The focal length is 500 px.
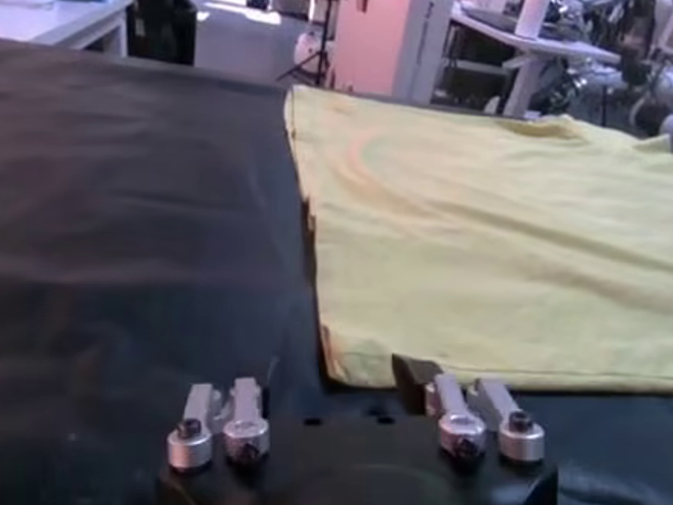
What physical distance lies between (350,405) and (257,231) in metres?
0.146

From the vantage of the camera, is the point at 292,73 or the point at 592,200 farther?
the point at 292,73

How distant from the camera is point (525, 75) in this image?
1541 millimetres

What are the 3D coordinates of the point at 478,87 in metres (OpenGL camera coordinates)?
(1.110, 1.290, -3.949)

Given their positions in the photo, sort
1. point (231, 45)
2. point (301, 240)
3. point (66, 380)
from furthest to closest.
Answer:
point (231, 45)
point (301, 240)
point (66, 380)

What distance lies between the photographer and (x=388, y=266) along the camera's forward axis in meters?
0.336

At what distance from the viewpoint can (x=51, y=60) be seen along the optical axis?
0.564 metres

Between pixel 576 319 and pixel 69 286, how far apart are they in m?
0.305

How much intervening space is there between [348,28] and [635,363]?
1.605 metres

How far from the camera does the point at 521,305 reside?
0.328 meters

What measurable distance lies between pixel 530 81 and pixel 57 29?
1342 millimetres

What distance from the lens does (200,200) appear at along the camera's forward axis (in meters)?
0.365

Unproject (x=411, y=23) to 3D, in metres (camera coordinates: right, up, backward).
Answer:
(0.181, 0.555, -1.216)

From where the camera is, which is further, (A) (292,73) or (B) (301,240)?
(A) (292,73)

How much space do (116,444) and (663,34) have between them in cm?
242.6

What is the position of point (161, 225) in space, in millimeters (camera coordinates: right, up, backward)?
(-117, 18, -329)

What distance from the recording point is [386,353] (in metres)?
0.267

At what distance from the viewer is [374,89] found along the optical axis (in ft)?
4.677

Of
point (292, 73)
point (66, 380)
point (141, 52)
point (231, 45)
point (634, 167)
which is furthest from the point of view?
point (231, 45)

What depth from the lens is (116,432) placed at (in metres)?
0.199

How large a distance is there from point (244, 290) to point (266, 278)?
18 millimetres

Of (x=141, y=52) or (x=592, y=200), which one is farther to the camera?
(x=141, y=52)

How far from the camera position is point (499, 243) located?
1.261ft
